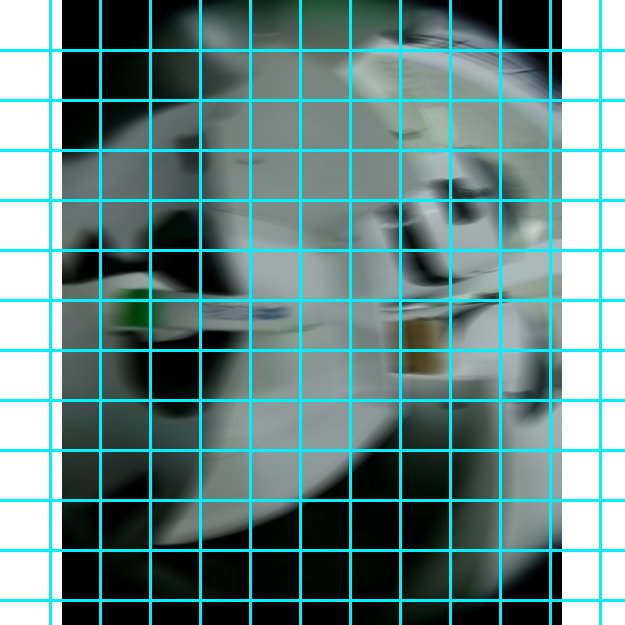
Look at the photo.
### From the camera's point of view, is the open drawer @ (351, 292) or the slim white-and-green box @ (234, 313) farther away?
the open drawer

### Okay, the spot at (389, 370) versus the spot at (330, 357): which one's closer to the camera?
the spot at (389, 370)

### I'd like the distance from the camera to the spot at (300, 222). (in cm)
21 cm

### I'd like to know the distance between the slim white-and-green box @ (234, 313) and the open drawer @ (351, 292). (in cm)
17 cm

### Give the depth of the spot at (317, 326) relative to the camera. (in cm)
22 cm

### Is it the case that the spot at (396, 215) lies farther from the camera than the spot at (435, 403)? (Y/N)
Y

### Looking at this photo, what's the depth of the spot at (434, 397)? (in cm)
14 cm

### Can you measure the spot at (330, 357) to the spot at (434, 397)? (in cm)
16 cm

